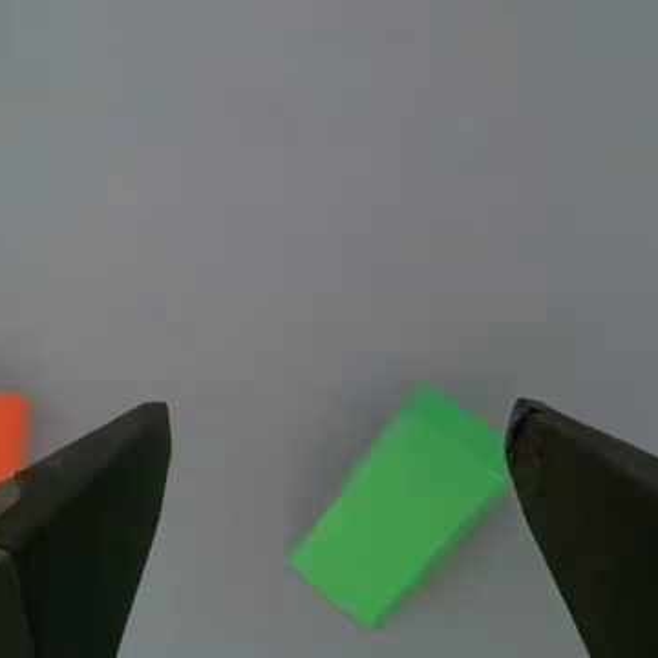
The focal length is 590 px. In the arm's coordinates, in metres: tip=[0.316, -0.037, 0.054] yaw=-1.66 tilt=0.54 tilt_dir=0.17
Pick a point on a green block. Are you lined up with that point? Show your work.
Green block: at (432, 476)
Where the gripper would land: (357, 439)
Offset right in the image ≈ 0.019 m
Offset up in the image ≈ -0.009 m
Image right, in the arm's axes = (cos(yaw), sin(yaw)) = (cos(-1.66), sin(-1.66)) = (-0.089, -0.996)
Image up, in the arm's axes = (-sin(yaw), cos(yaw)) = (0.996, -0.089)
Move = offset right × image right + offset up × image up = 0.019 × (-0.089, -0.996) + (-0.009) × (0.996, -0.089) = (-0.011, -0.018) m
Target = tip + move = (0.316, -0.037) + (-0.011, -0.018) = (0.305, -0.055) m
Distance to move = √((-0.011)² + (-0.018)²) = 0.021 m
Lined up (within 0.02 m)? 0.021 ≥ 0.02, so no
